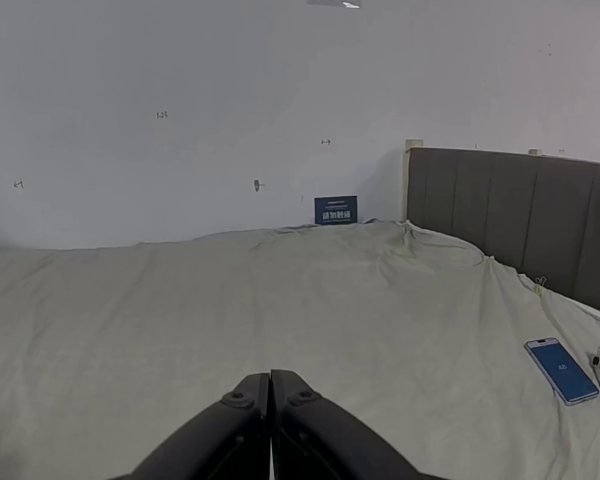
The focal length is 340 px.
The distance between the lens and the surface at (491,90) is 133.2 centimeters.
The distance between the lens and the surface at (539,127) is 143.9 centimeters.
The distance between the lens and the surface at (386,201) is 136.9 centimeters.
